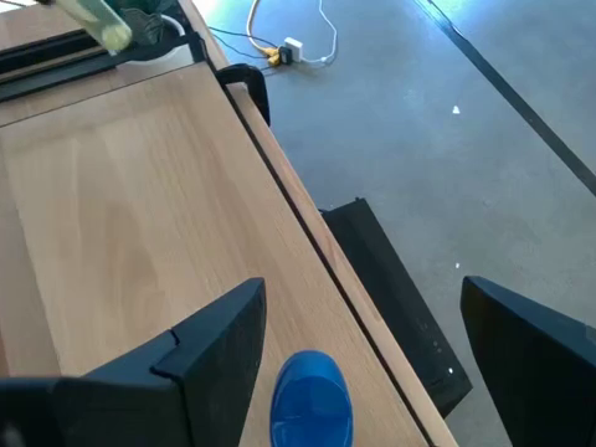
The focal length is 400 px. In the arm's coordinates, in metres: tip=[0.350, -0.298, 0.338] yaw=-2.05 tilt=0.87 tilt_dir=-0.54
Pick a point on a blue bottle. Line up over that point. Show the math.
Blue bottle: at (308, 397)
Going straight down, the gripper lands at: (337, 365)
Error right in the image ≈ -0.015 m
Error up in the image ≈ -0.017 m
Image right, in the arm's axes = (cos(yaw), sin(yaw)) = (cos(-2.05), sin(-2.05)) = (-0.461, -0.887)
Image up, in the arm's axes = (-sin(yaw), cos(yaw)) = (0.887, -0.461)
Move = error right × image right + error up × image up = -0.015 × (-0.461, -0.887) + (-0.017) × (0.887, -0.461) = (-0.008, 0.021) m
Target = tip + move = (0.350, -0.298) + (-0.008, 0.021) = (0.342, -0.277) m
Length of the move = √((-0.008)² + 0.021²) = 0.022 m
Lined up before the move (within 0.02 m)? 0.022 ≥ 0.02, so no
